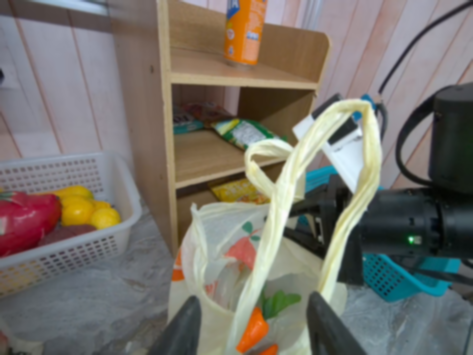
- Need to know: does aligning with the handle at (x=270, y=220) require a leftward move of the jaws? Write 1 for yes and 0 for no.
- 0
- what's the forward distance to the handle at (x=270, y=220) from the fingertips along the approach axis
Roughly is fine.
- 4 centimeters
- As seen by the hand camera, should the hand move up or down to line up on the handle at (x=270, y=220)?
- up
